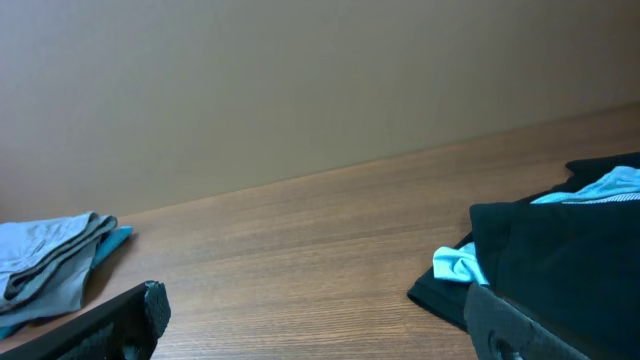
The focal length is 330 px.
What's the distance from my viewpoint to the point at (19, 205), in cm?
Maybe 79.6 centimeters.
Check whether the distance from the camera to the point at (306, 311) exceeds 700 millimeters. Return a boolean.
False
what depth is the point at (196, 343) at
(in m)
Around 0.343 meters.
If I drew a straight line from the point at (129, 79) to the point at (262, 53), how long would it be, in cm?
They're about 26.4 centimeters apart.
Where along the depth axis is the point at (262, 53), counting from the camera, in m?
I'd estimate 0.551 meters.
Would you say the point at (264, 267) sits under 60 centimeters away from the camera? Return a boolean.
True
